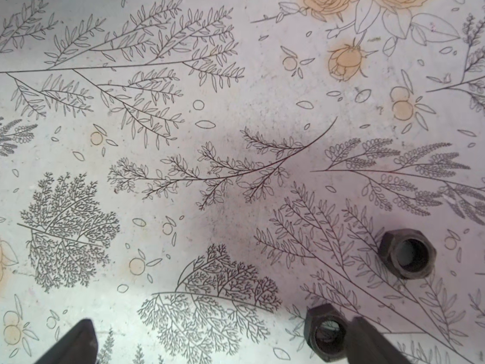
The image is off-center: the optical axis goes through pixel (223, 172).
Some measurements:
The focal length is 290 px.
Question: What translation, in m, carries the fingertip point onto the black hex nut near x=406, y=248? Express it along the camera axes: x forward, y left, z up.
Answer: (0.051, -0.093, 0.014)

